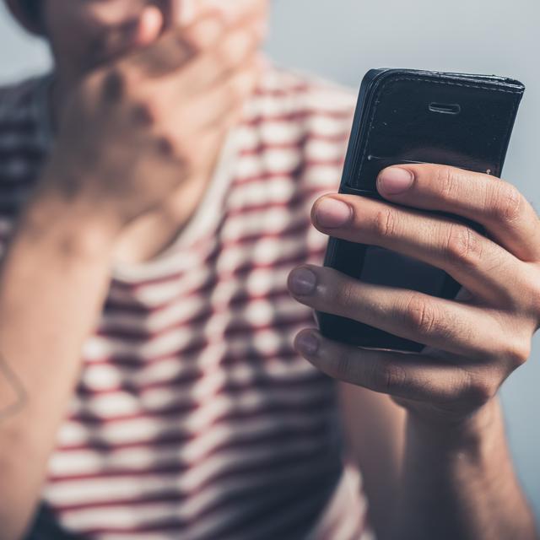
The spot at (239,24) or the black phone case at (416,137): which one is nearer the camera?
black phone case at (416,137)
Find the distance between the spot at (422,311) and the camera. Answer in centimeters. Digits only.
40.3
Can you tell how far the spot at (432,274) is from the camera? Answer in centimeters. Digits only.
43.8
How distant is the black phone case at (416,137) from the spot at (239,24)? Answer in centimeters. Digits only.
23.7
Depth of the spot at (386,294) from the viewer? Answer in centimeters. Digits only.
40.6
